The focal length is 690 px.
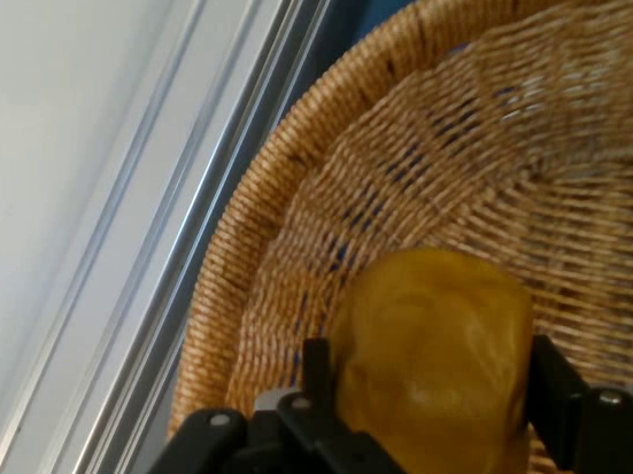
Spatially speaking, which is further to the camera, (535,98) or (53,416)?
(53,416)

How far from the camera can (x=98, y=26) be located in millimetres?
365

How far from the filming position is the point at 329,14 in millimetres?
346

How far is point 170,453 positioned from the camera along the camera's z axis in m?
0.12

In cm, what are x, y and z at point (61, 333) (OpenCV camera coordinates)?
(-13.3, 5.1, 36.1)

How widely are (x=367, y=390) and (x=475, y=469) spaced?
30 millimetres

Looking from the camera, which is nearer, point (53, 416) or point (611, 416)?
point (611, 416)

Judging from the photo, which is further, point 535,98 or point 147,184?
point 147,184

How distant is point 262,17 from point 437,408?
0.24 meters

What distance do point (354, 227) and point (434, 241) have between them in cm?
3.4

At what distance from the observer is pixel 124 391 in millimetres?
346

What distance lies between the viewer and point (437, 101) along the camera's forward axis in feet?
0.81

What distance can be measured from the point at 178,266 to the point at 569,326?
0.612 feet

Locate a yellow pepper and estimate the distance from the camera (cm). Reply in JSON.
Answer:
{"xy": [435, 357], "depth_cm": 16.5}

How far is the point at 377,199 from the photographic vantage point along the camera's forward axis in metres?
0.26

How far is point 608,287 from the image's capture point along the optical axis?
0.825 ft

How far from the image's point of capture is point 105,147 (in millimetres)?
373

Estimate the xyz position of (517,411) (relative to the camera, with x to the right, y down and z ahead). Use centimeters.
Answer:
(4.6, 4.1, 16.2)
